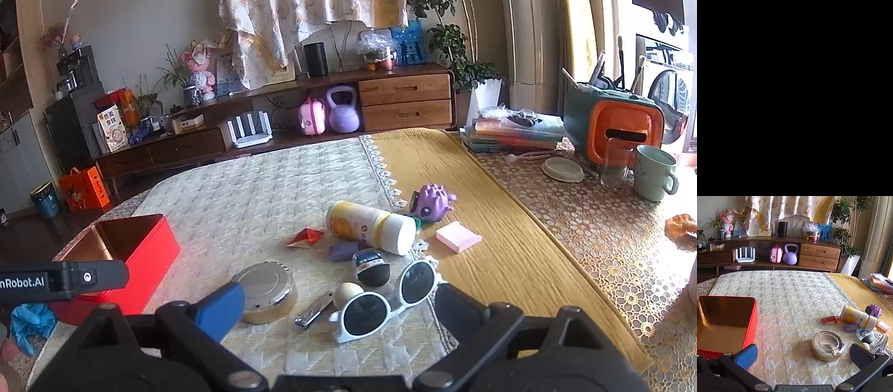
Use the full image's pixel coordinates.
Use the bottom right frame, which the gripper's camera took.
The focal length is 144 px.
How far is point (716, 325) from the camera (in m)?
0.335
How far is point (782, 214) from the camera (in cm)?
148.7
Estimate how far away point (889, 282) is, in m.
0.652
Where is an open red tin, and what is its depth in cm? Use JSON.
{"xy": [709, 351], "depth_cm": 20.1}
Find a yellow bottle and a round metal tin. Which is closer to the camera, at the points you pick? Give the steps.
Yellow bottle: pixel (858, 316), depth ≈ 38.9 cm
Round metal tin: pixel (827, 348), depth ≈ 30.2 cm
Comparison: 30.2 < 38.9
Closer: round metal tin
